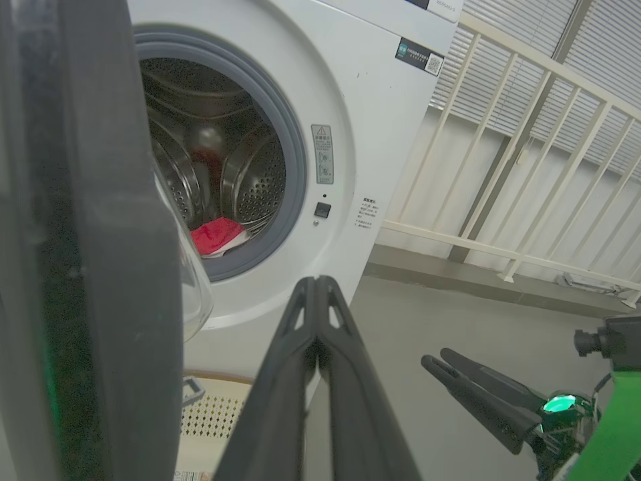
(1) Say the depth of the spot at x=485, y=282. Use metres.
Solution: 1.51
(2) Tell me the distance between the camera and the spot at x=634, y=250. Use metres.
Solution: 1.80
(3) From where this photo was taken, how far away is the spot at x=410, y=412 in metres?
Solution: 0.77
